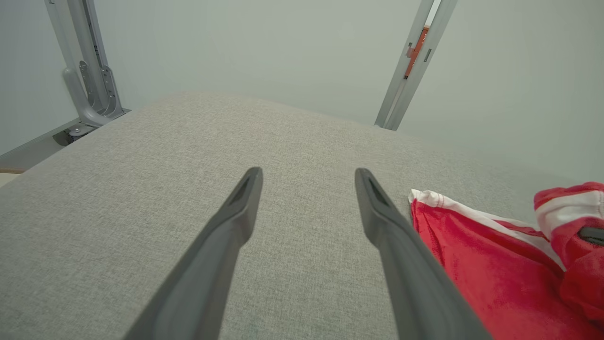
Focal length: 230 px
Relative to the camera, pixel column 109, row 48 sits at a depth of 77.8 cm.
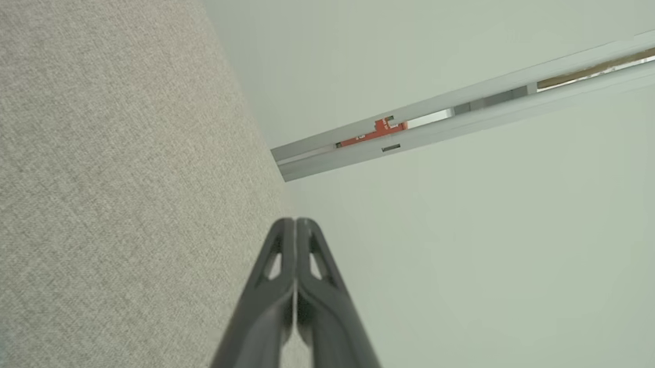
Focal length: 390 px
Relative to the camera, pixel column 411, row 118 sits at a depth of 74.5 cm.
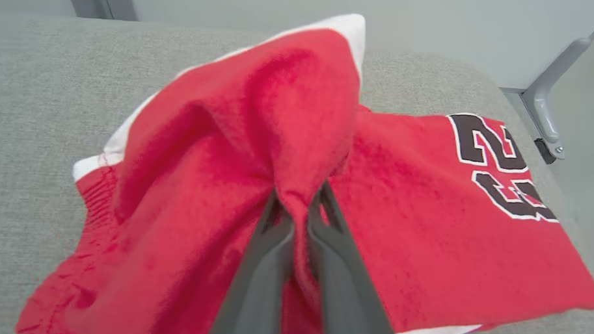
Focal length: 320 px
Relative to the camera, pixel column 88, row 138 sits at a depth of 21.1 cm.
